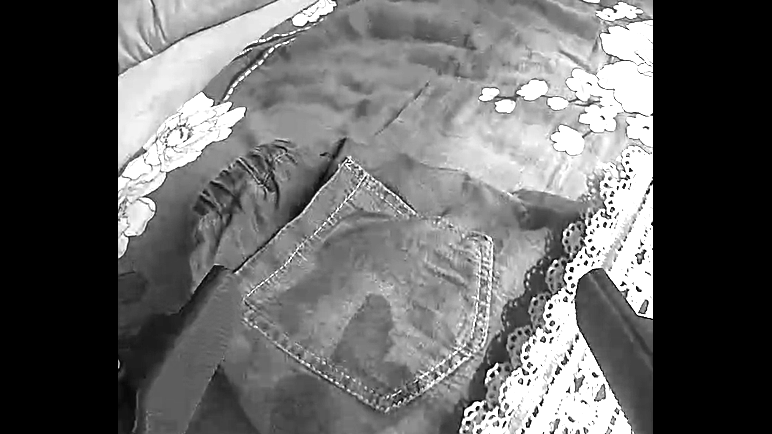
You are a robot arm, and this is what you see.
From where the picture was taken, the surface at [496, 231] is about 214 mm away.
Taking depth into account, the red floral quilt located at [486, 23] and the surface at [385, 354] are 297 mm apart.
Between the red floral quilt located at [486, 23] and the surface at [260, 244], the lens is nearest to the surface at [260, 244].
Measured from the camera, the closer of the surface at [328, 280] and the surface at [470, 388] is the surface at [470, 388].
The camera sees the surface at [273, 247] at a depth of 217 mm.
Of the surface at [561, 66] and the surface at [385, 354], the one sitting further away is the surface at [561, 66].
